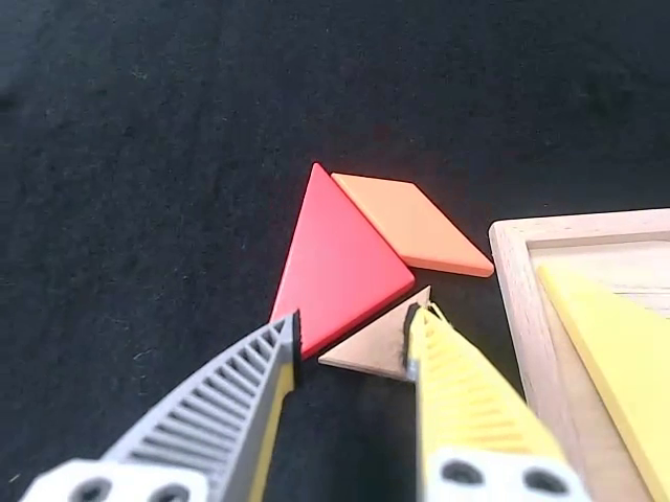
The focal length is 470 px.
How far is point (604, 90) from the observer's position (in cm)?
21.8

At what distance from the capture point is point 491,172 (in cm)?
20.0

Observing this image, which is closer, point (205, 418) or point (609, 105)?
point (205, 418)

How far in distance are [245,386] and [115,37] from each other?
21.6cm

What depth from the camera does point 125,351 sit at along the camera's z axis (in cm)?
17.0

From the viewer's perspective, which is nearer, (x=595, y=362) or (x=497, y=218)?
(x=595, y=362)

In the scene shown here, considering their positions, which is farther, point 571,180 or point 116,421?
point 571,180

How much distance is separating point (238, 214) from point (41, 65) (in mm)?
137

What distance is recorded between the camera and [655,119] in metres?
0.21

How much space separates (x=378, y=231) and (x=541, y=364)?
7.2 cm

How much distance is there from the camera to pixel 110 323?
17.5cm

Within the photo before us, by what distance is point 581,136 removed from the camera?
20.7cm

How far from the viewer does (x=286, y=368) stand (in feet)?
0.38

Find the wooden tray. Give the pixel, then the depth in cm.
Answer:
[511,282], 17.3 cm

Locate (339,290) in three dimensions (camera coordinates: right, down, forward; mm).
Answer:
(6, 16, 168)

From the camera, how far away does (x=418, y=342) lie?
4.76 inches

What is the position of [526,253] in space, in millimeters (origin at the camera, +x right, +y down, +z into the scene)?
(75, 3, 178)

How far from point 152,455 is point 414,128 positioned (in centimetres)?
17.2
